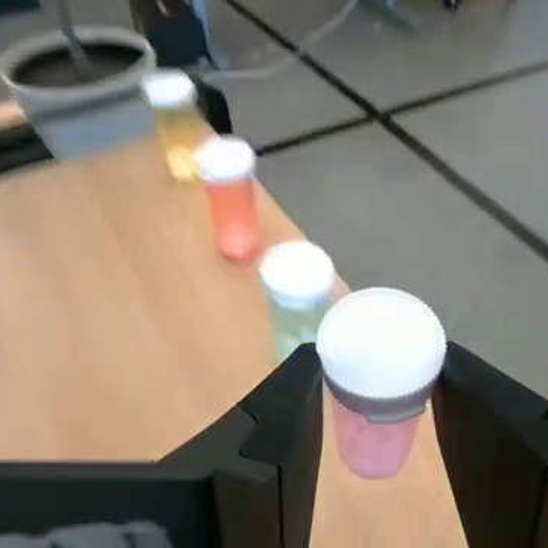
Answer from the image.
What's the grasp width for the white round cap seen at column 379, row 334?
(1) 107 mm
(2) 53 mm
(3) 26 mm
(4) 13 mm

3

Estimate how far from the lens the pink bottle seen at column 224, row 154 is.
(1) 458 mm
(2) 230 mm
(3) 912 mm
(4) 1818 mm

2

Do you know how wide the pink bottle seen at column 224, row 154 is?
(1) 89 mm
(2) 45 mm
(3) 23 mm
(4) 11 mm

3

How much distance separates the camera from the white round cap seen at column 379, row 334?
(1) 64 mm
(2) 103 mm

2

